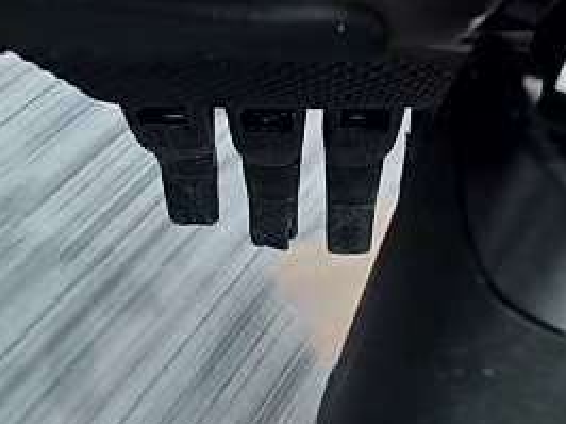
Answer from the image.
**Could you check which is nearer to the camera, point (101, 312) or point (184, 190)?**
point (184, 190)

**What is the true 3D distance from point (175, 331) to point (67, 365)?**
4 inches

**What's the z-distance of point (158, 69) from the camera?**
3 inches

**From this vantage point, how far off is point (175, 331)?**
23 inches

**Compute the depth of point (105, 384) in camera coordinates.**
22 inches

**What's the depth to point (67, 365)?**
21 inches

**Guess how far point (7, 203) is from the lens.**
22 inches

